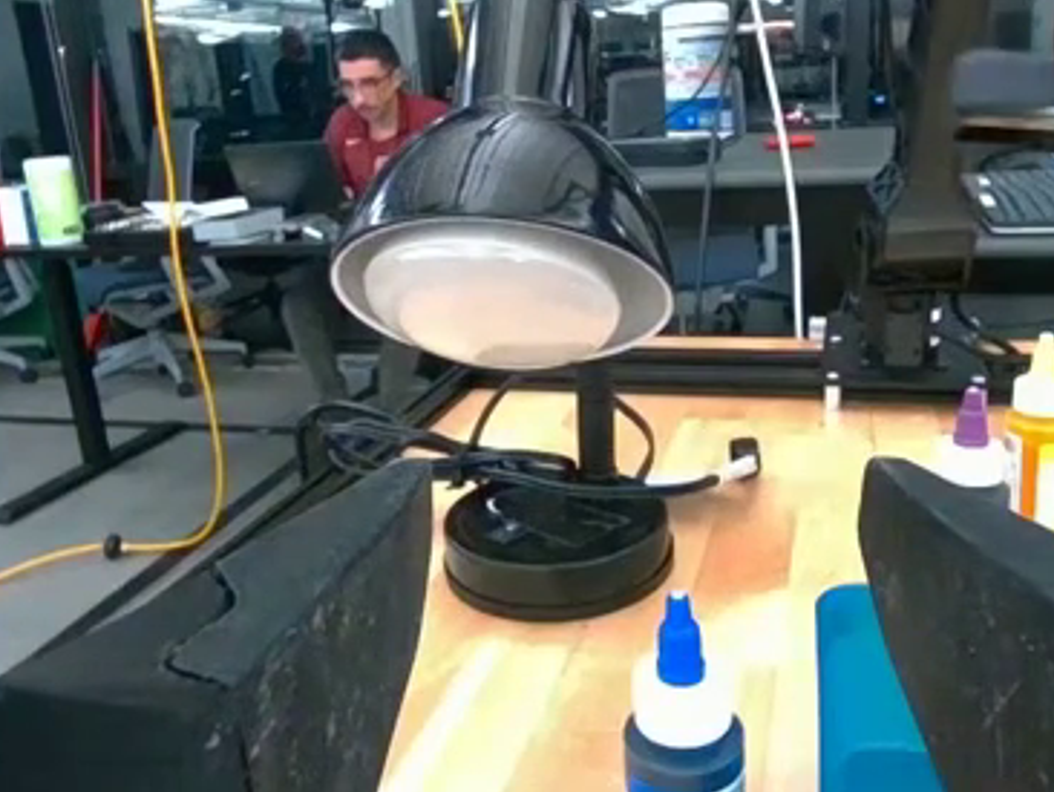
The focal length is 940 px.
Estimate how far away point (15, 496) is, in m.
2.737
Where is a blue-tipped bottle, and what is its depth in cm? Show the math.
Position in the image: (686, 784)
Endpoints: (629, 717), (735, 717)
Size in pixels = 735 - 629 = 106 px
Physical size ≈ 3.0 cm
Distance from the camera = focal length × physical size / size in pixels = 940 × 3.0 / 106 = 26.6 cm
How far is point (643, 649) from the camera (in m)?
0.442
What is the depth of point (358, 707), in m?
0.080
